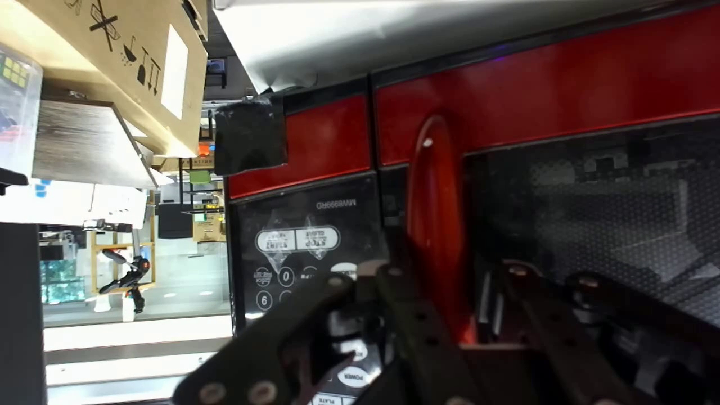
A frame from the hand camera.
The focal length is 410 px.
The image puts the spot at (68, 323) at a depth of 167.5in.
The distance separating the spot at (68, 323) and the spot at (422, 158) is roughly 206.4in.
Depth comparison of the spot at (283, 66) and the spot at (601, 146): the farther is the spot at (283, 66).
Compared with the spot at (422, 158), the spot at (159, 107) is farther from the lens by 32.1in.
The z-distance from the camera to the spot at (125, 148) is 34.3in.
The spot at (284, 357) lies at roughly 3.6in from the camera.
Between the spot at (125, 148) and the spot at (284, 357), the distance is 36.5in.
